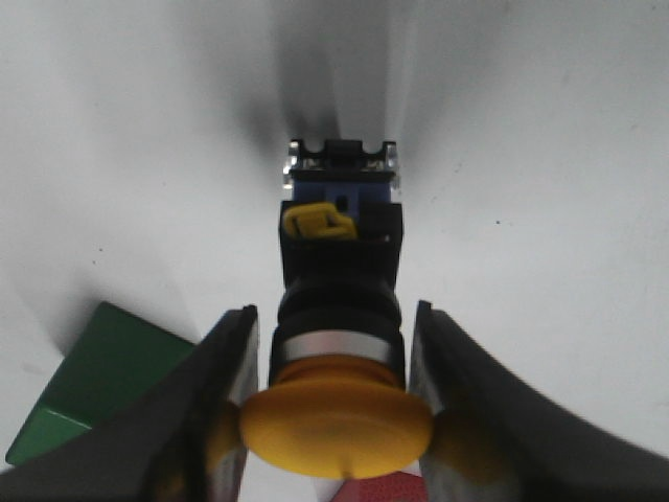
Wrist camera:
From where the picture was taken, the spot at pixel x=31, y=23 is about 14.9 cm away.
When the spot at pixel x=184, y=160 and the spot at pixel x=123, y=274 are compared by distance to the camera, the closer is the spot at pixel x=184, y=160.
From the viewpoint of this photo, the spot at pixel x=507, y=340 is 20.2 cm away.
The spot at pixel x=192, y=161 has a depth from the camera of 17.0 cm.
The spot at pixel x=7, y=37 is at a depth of 15.2 cm.
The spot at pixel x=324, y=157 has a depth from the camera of 13.3 cm.
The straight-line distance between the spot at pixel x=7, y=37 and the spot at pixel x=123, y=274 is 9.2 cm.
